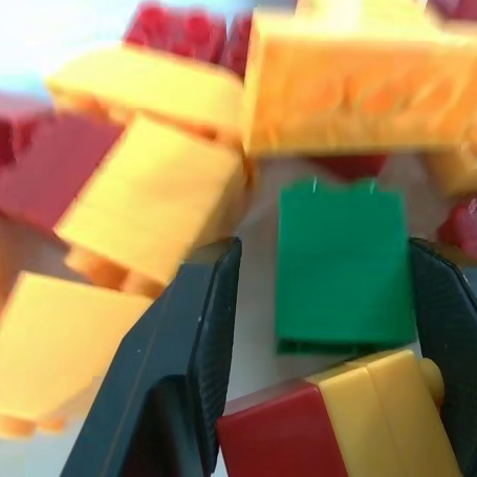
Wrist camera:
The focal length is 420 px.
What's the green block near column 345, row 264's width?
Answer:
3.2 centimeters
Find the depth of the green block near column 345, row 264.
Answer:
9.9 centimeters
